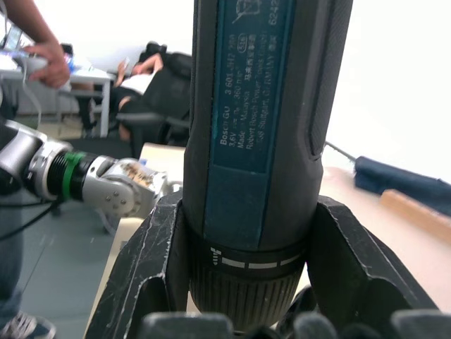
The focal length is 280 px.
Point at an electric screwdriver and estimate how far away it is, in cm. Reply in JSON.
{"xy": [266, 56], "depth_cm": 5.7}
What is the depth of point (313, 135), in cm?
6.2
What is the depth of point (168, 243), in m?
0.062
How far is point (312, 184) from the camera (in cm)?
6.8
